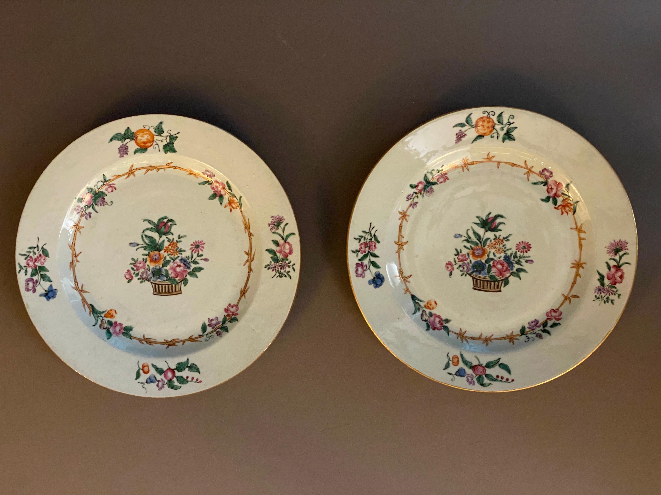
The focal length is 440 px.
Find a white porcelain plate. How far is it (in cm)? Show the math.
Pixel: (492, 250)
Endpoints: (349, 272), (634, 226)
Apparent size = sqrt((634 - 349)^2 + (272 - 226)^2) = 289 px
Real size: about 23.0 cm
Distance = focal length * real size / apparent size = 440 * 23.0 / 289 = 35.0 cm
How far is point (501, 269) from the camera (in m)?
0.352
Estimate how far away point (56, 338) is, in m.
0.339
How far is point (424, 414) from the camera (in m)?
0.381
